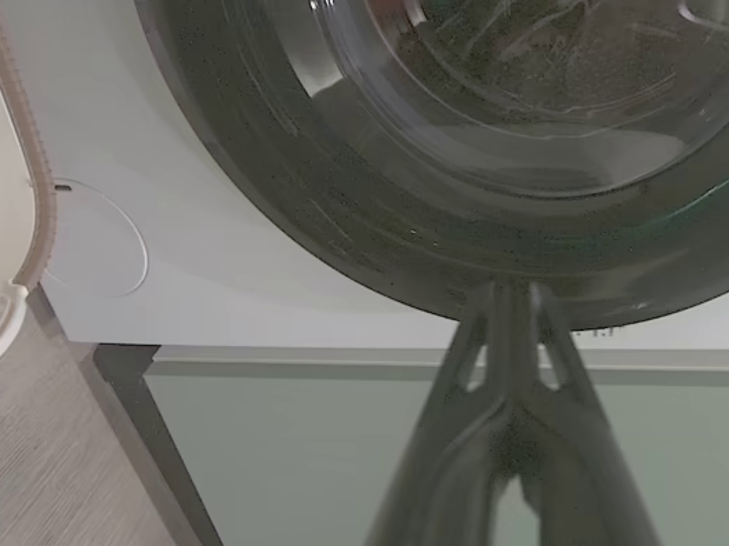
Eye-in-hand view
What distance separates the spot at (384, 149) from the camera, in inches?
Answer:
18.4 in
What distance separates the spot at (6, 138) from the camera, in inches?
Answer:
19.1 in
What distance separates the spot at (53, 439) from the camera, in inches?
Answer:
28.9 in
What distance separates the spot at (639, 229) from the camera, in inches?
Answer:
17.2 in
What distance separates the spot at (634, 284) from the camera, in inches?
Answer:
17.7 in
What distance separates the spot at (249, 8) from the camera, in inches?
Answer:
16.7 in
